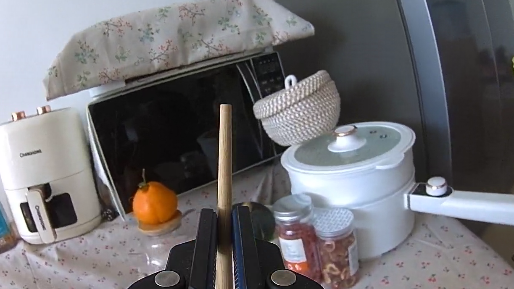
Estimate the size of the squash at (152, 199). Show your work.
Actual size ≈ 7.8 cm
Opposite edges: (134, 193), (177, 208)
Size in pixels = √((177 - 134)² + (208 - 193)²) = 46 px
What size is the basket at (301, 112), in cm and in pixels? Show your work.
Actual size ≈ 15.9 cm
Opposite edges: (261, 123), (337, 92)
Size in pixels = √((337 - 261)² + (123 - 92)²) = 82 px
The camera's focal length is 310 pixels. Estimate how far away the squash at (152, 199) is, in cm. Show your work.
Distance from the camera = focal length · actual size / size in pixels = 310 · 7.8 / 46 = 52.6 cm
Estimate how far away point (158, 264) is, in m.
0.512
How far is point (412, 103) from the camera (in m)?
0.609
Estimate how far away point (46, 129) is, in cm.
59.5
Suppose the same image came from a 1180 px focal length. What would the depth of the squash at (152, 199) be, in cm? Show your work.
Distance from the camera = focal length · actual size / size in pixels = 1180 · 7.8 / 46 = 200.1 cm
